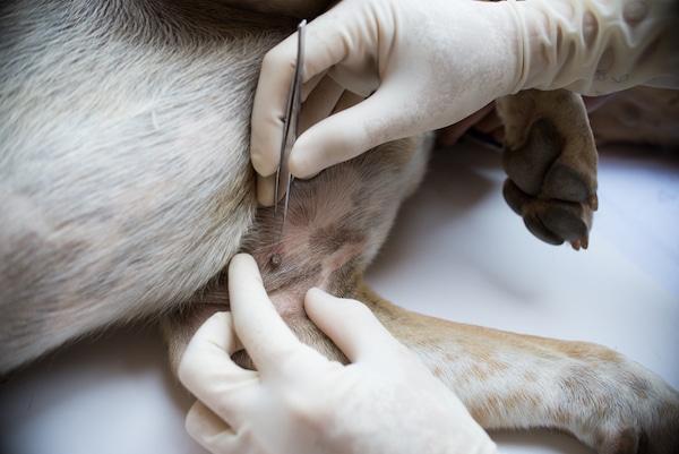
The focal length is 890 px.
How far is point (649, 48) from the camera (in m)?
0.47
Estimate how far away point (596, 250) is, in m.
0.57
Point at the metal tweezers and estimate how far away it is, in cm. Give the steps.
Pixel: (291, 130)
Endpoints: (277, 241), (304, 19)
Apparent size = √((304 − 277)² + (241 − 19)²) = 224 px
Actual size ≈ 11.0 cm
Depth = focal length × actual size / apparent size = 890 × 11.0 / 224 = 43.7 cm
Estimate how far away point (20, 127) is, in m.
0.41
